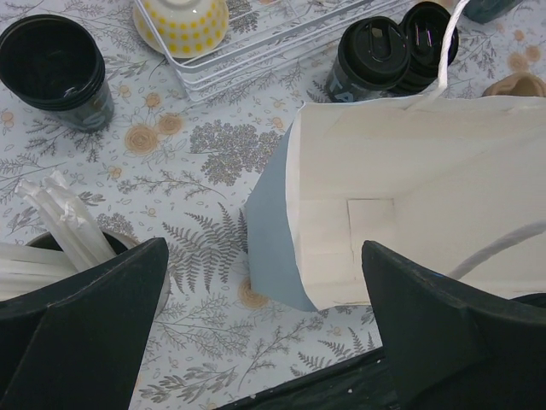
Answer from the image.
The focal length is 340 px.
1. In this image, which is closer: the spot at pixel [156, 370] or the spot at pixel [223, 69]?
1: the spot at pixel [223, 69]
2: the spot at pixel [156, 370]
2
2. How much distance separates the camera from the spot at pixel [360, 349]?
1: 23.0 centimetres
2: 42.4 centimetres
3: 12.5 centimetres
2
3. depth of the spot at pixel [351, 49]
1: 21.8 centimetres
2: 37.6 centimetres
2
